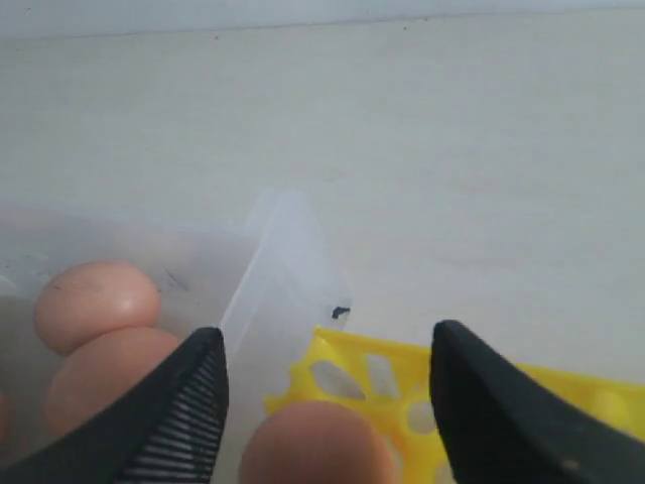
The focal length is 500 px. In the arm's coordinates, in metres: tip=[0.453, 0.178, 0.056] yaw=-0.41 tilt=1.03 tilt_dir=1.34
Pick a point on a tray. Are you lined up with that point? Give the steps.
Tray: at (348, 369)
Spot straight below the gripper: (382, 447)
Gap right in the picture: about -0.009 m
Gap up in the picture: about 0.025 m
Picture right, in the arm's axes = (cos(yaw), sin(yaw)) = (cos(-0.41), sin(-0.41)) = (0.917, -0.399)
Picture up, in the arm's axes = (-sin(yaw), cos(yaw)) = (0.399, 0.917)
Move = gap right * picture right + gap up * picture up = -0.009 * (0.917, -0.399) + 0.025 * (0.399, 0.917) = (0.002, 0.027) m
Goal = tip + move = (0.453, 0.178) + (0.002, 0.027) = (0.455, 0.205) m
Length of the move = sqrt(0.002^2 + 0.027^2) = 0.027 m
Lined up (within 0.02 m)? 0.027 >= 0.02, so no
